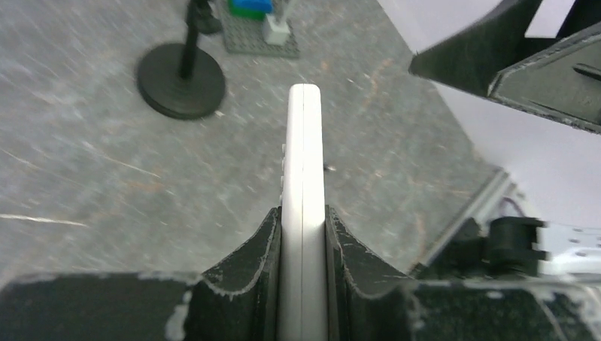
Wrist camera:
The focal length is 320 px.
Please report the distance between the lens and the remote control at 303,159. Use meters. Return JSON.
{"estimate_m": 0.136}

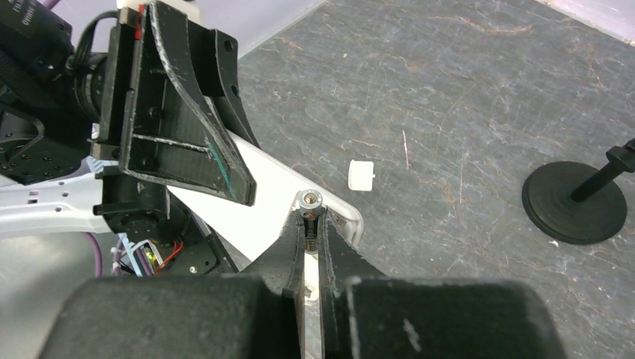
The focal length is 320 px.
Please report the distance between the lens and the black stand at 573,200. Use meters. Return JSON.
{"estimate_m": 0.412}

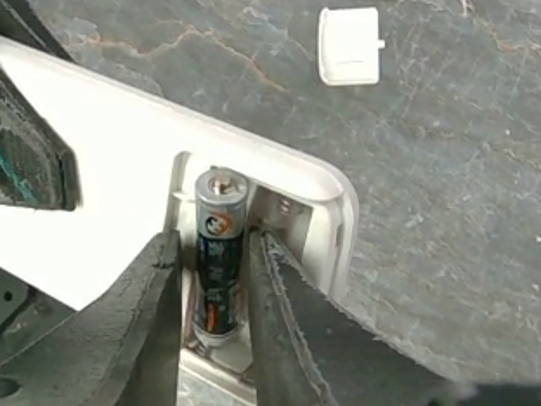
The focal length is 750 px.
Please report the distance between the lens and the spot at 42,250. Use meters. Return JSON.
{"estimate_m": 0.167}

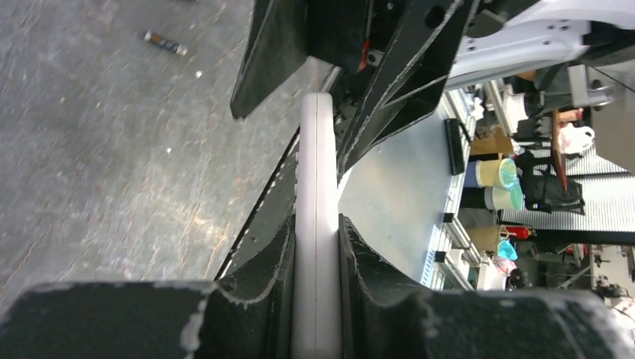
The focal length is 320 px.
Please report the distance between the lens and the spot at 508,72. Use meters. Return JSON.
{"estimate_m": 0.461}

